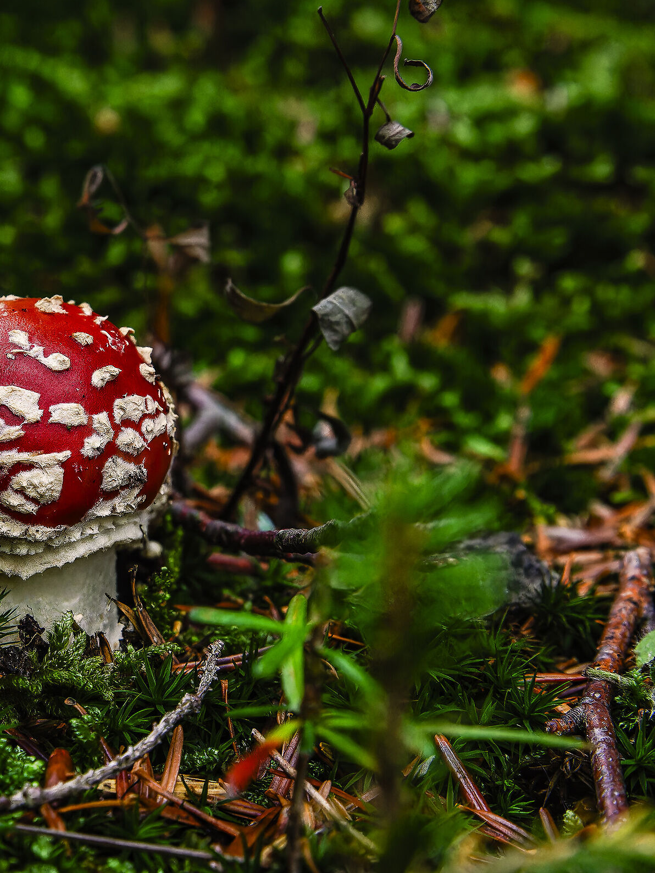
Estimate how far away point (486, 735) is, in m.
0.391
